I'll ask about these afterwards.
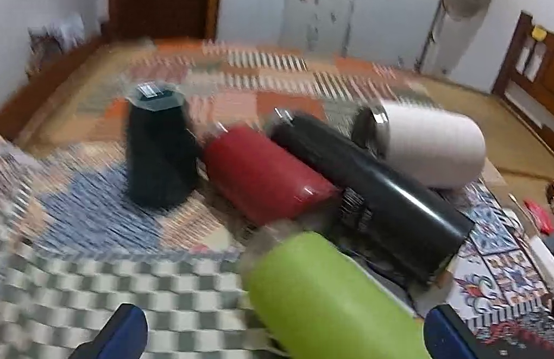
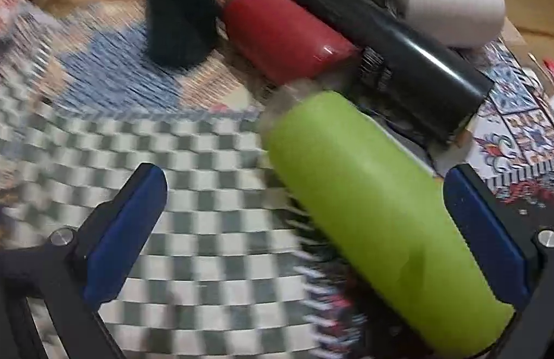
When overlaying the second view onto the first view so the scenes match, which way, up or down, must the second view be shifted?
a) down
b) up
a
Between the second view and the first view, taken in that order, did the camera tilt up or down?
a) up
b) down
a
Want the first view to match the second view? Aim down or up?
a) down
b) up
a
